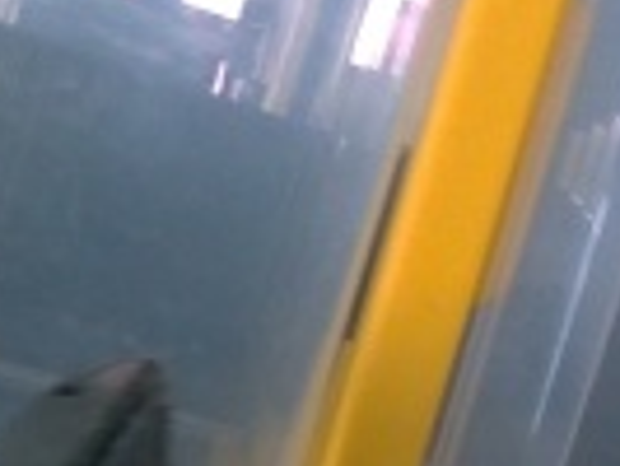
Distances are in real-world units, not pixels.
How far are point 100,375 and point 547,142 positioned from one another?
0.212 ft

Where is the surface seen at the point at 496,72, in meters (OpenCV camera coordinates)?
(0.023, -0.019, 0.125)

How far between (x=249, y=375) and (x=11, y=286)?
30 mm

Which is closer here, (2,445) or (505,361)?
(2,445)

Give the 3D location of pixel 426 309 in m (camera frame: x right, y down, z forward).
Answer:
(0.015, 0.010, 0.123)

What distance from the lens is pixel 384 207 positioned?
12.7cm

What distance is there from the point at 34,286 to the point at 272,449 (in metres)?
0.03

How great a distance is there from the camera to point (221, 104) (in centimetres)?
12.5

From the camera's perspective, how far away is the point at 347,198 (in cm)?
12.7

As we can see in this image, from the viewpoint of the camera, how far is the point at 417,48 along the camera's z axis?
128 mm

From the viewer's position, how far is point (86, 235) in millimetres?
123

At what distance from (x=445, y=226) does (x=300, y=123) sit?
0.071ft

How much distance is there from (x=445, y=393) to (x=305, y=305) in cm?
2.1

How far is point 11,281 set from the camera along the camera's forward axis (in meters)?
0.12

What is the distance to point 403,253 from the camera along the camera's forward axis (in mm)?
124

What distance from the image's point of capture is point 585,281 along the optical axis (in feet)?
0.41

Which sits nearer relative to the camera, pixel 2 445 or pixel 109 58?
pixel 2 445

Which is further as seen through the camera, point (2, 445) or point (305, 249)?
point (305, 249)

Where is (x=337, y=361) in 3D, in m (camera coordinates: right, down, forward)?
(0.004, 0.016, 0.126)

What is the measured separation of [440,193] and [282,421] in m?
0.03

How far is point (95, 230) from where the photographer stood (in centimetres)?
12.3
